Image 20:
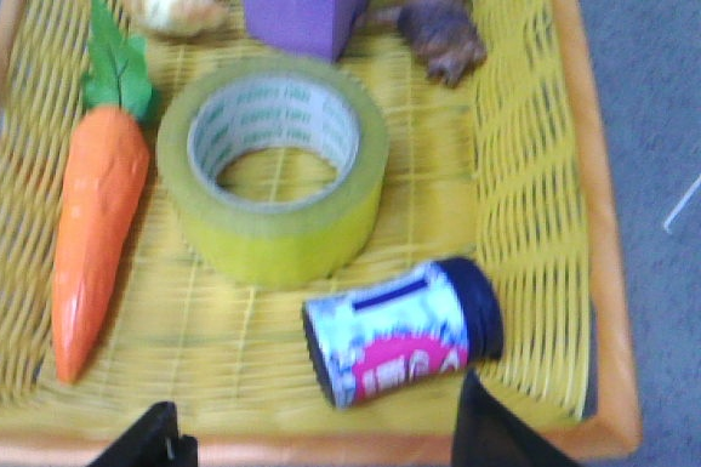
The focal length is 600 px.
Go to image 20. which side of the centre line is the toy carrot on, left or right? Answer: left
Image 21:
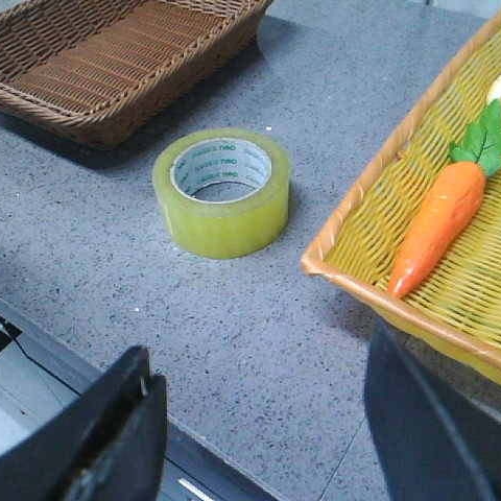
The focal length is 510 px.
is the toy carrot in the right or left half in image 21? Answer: right
